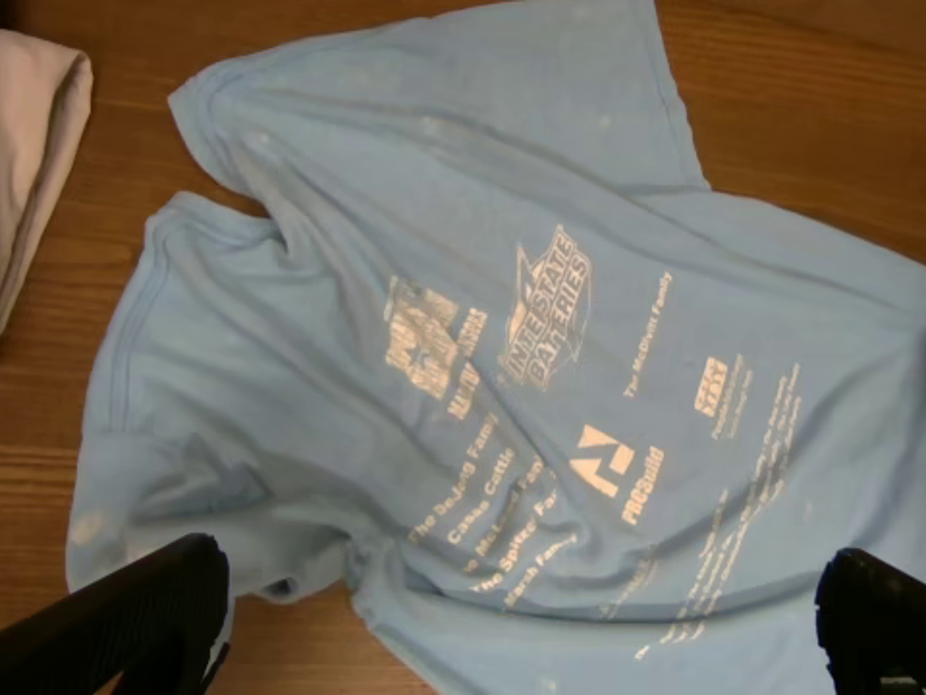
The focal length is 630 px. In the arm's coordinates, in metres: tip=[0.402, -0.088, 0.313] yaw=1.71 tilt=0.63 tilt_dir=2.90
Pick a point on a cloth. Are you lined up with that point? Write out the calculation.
Cloth: at (29, 74)
Going straight down, the gripper lands at: (394, 460)
Error right in the picture ≈ -0.202 m
Error up in the picture ≈ 0.208 m
Picture right, in the arm's axes = (cos(yaw), sin(yaw)) = (cos(1.71), sin(1.71)) = (-0.139, 0.990)
Picture up, in the arm's axes = (-sin(yaw), cos(yaw)) = (-0.990, -0.139)
Move = error right × picture right + error up × picture up = -0.202 × (-0.139, 0.990) + 0.208 × (-0.990, -0.139) = (-0.178, -0.229) m
New position = tip + move = (0.402, -0.088) + (-0.178, -0.229) = (0.224, -0.317) m
Length of the move = √((-0.178)² + (-0.229)²) = 0.290 m
Lined up (within 0.02 m)? 0.290 ≥ 0.02, so no
